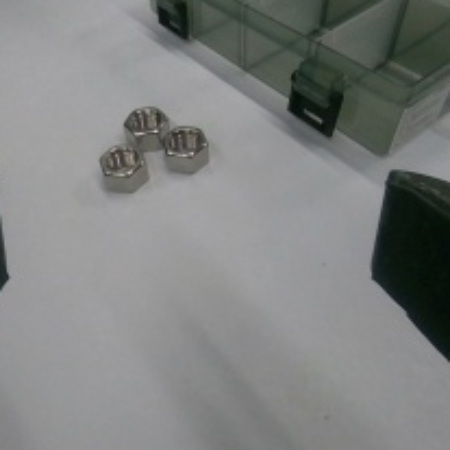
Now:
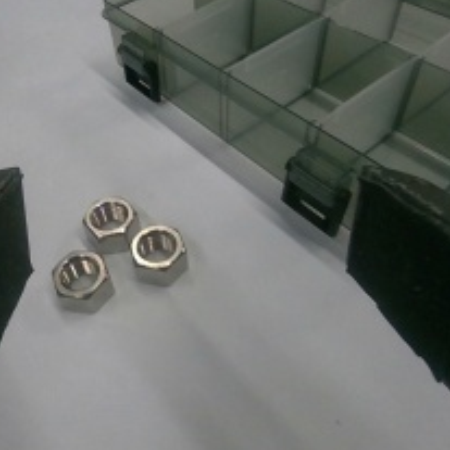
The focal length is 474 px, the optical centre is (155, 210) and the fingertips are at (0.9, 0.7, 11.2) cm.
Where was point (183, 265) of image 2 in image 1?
[205, 158]
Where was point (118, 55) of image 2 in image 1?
out of view
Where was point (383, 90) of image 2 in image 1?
[376, 17]
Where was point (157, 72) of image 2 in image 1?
[186, 11]
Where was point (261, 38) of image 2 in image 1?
out of view
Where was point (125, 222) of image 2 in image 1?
[158, 126]
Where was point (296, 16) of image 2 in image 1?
out of view
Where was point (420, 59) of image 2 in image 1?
out of view
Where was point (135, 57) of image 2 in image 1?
out of view
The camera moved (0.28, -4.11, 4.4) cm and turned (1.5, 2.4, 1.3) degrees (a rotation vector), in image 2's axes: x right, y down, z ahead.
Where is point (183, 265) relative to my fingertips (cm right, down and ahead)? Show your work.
Match in image 1: (205, 158)
Lens distortion: small
Without the rotation = (205, 158) rotated by (-1.5, -2.4, -1.3) degrees = (184, 170)
Disparity in y = 170 - 265 = -95 px
Pixels from centre = 170 - 210 = -40 px
Depth = (focal length × move down - pixels from centre × move ahead) / disparity = (474 × (-4.11) - (-40) × 4.4) / (-95) = (-1948.14 - (-176)) / (-95) = -1772.14 / (-95) = 18.7 cm
Right of the camera = (x - centre x) × depth / focal length = (183 - 155) × 18.7 / 474 = 1.1 cm
Down from the camera = (y - centre y) × depth / focal length = (265 - 210) × 18.7 / 474 = 2.2 cm
Offset = (right, down, depth) - fingertips = (1.1, 2.2, 18.7) - (0.9, 0.7, 11.2) = (0.2, 1.5, 7.5) cm
If I closed now, would that point be between the fingertips? no
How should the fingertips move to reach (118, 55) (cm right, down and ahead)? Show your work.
Match in image 1: out of view, so can't triangulate
Depth ≈ 25.8 cm
Right of the camera = (x - centre x) × depth / focal length = (118 - 155) × 25.8 / 474 = -2.0 cm
Down from the camera = (y - centre y) × depth / focal length = (55 - 210) × 25.8 / 474 = -8.4 cm
Offset = (right, down, depth) - fingertips = (-2.0, -8.4, 25.8) - (0.9, 0.7, 11.2) = (-2.9, -9.1, 14.6) cm
If I closed now, would that point be between the fingertips? no
